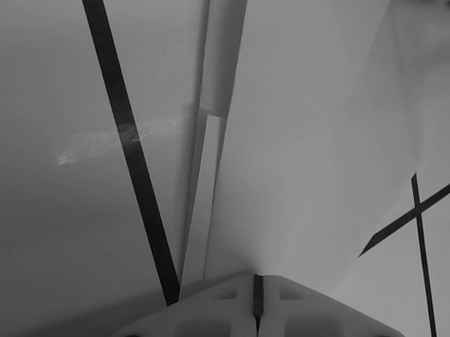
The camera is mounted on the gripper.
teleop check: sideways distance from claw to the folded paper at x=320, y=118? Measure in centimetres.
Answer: 1.8 cm right.
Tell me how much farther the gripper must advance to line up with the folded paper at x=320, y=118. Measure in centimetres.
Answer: ~3.4 cm.
